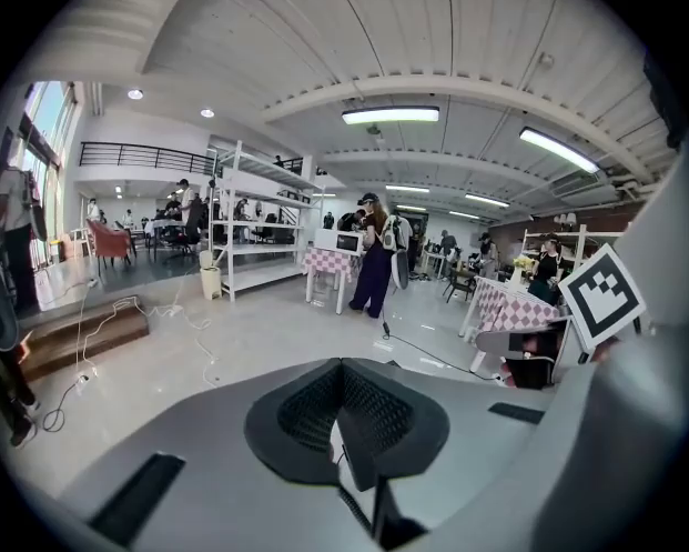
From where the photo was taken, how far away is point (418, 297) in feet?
10.352

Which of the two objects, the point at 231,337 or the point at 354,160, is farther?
the point at 354,160

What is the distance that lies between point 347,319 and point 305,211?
8.679 ft

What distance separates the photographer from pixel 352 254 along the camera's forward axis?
1829 mm

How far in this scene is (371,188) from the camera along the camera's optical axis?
513.3cm

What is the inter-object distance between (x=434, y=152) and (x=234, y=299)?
4386 millimetres

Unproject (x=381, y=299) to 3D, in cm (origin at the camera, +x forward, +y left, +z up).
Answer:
(204.1, -45.5, -29.0)

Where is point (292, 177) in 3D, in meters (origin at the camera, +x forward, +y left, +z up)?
(2.517, 0.869, 1.678)

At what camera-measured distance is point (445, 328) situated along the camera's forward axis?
2037 mm

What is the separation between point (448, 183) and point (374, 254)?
412.0 centimetres

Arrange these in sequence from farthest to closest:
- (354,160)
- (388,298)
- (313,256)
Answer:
(354,160) → (388,298) → (313,256)

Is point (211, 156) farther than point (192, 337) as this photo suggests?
Yes

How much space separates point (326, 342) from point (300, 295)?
1.094m

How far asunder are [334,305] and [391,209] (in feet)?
14.720

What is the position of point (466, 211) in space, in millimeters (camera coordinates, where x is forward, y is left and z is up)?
(4592, -3971, 2096)

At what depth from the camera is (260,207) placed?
5212 mm

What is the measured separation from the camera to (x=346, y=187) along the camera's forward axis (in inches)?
203.50

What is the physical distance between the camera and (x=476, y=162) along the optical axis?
2448 millimetres

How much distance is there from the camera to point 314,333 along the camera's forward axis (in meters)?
1.609

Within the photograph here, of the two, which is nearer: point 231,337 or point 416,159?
point 231,337

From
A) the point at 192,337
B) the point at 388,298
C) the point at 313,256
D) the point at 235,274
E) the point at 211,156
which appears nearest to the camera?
the point at 192,337

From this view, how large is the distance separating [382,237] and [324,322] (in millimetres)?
1160

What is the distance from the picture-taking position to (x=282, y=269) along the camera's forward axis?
3.008 meters
